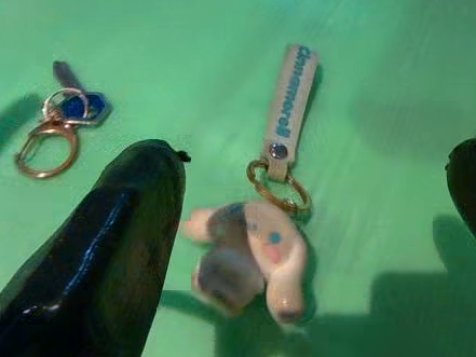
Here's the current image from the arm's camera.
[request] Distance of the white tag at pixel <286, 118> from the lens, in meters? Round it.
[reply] Roughly 0.19 m from the viewpoint.
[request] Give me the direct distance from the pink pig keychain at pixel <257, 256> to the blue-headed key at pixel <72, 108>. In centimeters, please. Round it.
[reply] Approximately 11 cm.
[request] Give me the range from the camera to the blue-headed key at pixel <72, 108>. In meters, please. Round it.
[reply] The blue-headed key at pixel <72, 108> sits about 0.19 m away.
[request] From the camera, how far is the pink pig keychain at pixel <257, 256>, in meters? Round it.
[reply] Around 0.14 m.
